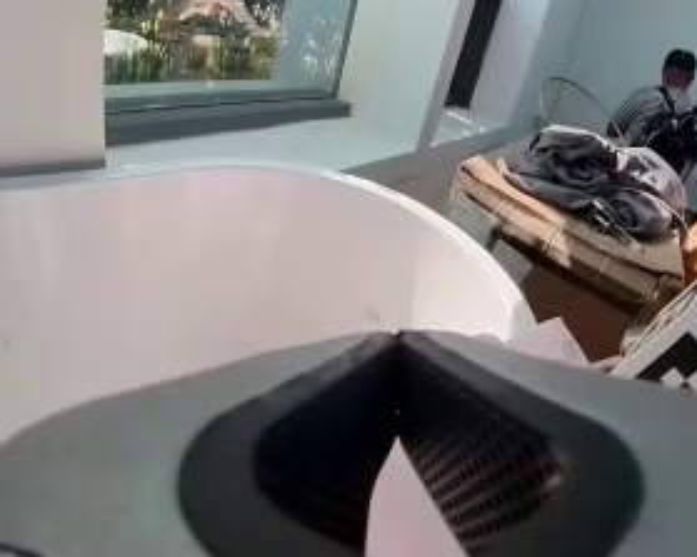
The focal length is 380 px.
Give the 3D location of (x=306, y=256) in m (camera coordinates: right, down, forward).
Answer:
(-0.069, -0.035, 0.622)

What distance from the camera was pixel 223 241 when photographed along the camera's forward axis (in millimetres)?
571

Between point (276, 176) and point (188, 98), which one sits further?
point (188, 98)

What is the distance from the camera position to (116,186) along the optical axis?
451mm

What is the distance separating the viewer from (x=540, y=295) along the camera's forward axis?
0.667 meters

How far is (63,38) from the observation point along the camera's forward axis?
33.9cm

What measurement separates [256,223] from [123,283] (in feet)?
0.686

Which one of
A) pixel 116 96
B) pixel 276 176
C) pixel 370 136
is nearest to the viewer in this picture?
pixel 276 176

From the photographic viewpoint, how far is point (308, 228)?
0.610 m

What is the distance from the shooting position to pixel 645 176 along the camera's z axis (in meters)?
0.727

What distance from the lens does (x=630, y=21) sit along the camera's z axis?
1862 mm

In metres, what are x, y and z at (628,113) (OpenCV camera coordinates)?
(1.498, -0.790, 1.541)

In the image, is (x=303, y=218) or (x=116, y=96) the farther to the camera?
(x=116, y=96)

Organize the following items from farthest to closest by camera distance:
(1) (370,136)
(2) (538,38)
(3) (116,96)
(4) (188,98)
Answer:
(2) (538,38) > (1) (370,136) > (4) (188,98) > (3) (116,96)

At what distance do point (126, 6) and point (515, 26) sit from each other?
1576 millimetres

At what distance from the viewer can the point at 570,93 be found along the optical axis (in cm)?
239.2

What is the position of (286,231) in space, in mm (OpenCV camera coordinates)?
(-100, -73, 605)

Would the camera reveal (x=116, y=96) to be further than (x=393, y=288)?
Yes

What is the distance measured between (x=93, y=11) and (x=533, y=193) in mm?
799

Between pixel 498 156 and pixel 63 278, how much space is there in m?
0.843

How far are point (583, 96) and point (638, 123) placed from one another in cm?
111.7

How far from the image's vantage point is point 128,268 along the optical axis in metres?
0.495

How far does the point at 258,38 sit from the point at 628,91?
9.219 feet
